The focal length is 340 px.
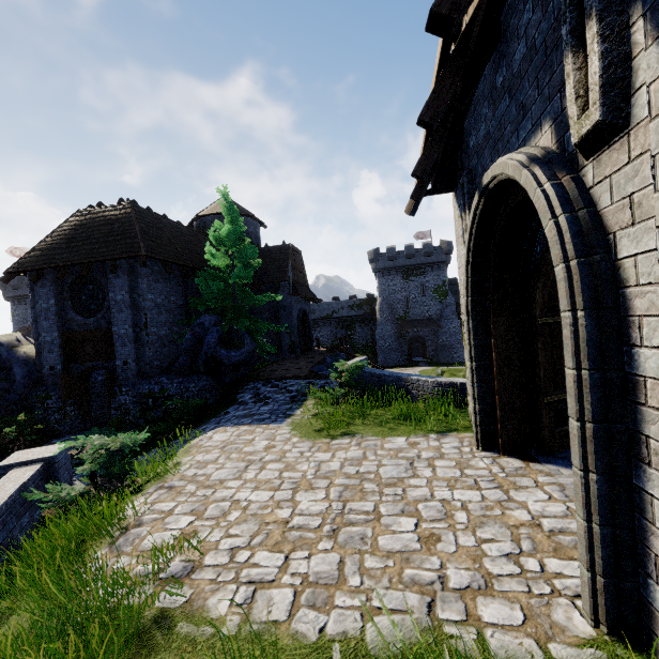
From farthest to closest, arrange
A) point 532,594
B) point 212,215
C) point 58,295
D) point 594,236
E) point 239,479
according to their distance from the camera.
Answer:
point 212,215, point 58,295, point 239,479, point 532,594, point 594,236

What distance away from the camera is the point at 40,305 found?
15.8 metres

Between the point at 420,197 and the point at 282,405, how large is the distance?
7.10 meters

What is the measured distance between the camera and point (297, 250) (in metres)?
29.5

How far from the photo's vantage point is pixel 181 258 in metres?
17.5

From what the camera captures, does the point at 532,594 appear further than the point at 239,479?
No

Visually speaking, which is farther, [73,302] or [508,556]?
[73,302]

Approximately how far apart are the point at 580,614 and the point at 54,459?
922 centimetres

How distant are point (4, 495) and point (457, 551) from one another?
713cm

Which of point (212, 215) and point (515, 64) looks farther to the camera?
point (212, 215)

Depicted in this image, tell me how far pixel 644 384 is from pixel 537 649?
190 centimetres

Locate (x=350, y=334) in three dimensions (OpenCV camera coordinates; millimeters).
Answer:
(3339, 756, 54395)

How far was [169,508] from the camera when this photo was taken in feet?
15.5

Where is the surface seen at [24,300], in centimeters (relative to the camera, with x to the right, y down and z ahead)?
(-4224, -408, 4795)

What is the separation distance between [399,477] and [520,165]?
4.17m

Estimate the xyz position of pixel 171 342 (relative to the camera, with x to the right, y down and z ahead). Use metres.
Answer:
(-7.60, 0.64, 16.60)

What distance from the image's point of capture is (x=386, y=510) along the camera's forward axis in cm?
414

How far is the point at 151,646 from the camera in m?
2.61

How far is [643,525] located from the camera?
2166 mm

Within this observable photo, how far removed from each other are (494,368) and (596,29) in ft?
13.9

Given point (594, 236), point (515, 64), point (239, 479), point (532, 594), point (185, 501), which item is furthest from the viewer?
point (239, 479)

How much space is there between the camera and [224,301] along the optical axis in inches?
633

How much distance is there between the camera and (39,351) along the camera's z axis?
634 inches
